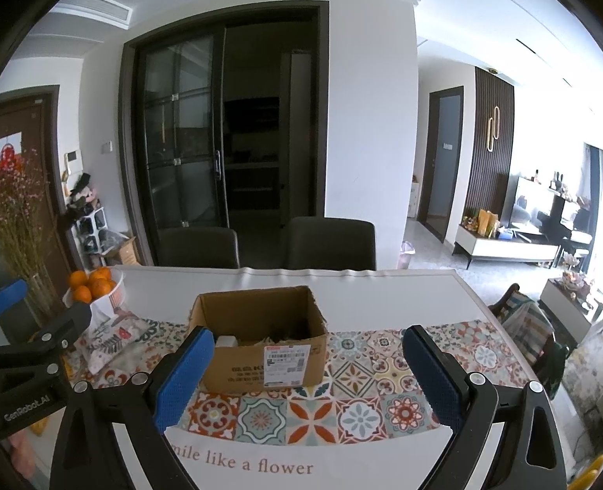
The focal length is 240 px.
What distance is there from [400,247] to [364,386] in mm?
1507

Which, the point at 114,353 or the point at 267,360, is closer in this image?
the point at 267,360

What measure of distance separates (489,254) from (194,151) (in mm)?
3077

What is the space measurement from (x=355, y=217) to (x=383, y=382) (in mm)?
1331

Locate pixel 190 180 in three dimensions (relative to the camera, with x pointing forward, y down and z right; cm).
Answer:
(166.0, -49.9, -84.5)

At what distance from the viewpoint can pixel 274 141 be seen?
2.988 m

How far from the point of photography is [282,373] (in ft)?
1.283

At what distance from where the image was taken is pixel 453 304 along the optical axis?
64.9 cm

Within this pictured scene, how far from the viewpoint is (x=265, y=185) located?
11.165 feet

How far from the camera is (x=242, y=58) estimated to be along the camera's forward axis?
2207 mm

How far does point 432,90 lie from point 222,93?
122.94 inches

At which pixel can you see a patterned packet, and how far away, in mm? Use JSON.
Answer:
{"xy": [109, 339], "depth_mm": 430}

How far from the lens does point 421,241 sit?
2.916m

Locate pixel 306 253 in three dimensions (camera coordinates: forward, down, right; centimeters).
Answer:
(101.2, 3.5, 2.0)

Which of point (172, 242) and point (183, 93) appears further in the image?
point (183, 93)

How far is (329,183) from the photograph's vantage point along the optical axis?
5.080 feet

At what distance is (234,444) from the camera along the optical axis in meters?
0.303

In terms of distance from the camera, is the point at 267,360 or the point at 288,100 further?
the point at 288,100
